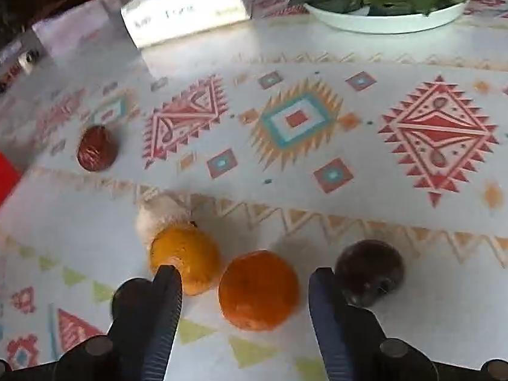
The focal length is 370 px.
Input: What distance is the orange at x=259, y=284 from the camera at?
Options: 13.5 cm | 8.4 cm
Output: 13.5 cm
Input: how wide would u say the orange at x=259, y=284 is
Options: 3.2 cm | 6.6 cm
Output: 3.2 cm
